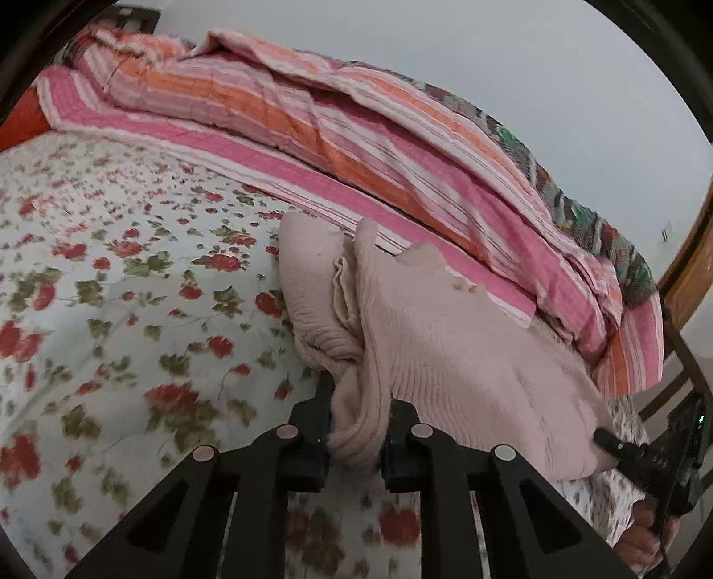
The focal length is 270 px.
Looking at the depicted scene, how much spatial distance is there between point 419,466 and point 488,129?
57.4 centimetres

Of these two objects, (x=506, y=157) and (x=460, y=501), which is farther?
(x=506, y=157)

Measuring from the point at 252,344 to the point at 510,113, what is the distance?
70.3 cm

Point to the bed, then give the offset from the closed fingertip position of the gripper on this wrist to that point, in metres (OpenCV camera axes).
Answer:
[133, 290], offset (-0.125, -0.046, -0.010)

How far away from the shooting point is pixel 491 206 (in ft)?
1.191

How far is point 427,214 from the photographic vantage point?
0.383 meters

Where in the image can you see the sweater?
(468, 356)

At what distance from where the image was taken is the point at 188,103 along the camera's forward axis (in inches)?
11.03

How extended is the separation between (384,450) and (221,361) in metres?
0.090

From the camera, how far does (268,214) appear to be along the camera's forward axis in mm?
258

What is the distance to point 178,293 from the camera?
137 millimetres

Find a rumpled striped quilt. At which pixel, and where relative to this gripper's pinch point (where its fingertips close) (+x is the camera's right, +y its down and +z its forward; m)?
[356,147], offset (0.006, -0.256, 0.197)

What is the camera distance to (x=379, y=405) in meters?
0.088

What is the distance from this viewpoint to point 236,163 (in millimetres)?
295

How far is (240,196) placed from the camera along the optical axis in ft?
0.838

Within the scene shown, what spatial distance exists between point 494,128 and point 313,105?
1.246 feet

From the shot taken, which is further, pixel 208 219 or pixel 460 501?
pixel 208 219

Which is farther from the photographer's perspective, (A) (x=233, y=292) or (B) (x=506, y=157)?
(B) (x=506, y=157)

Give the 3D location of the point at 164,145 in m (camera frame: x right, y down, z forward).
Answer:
(-0.251, -0.220, 0.253)

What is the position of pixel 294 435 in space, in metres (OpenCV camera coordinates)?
(-0.017, 0.037, 0.073)
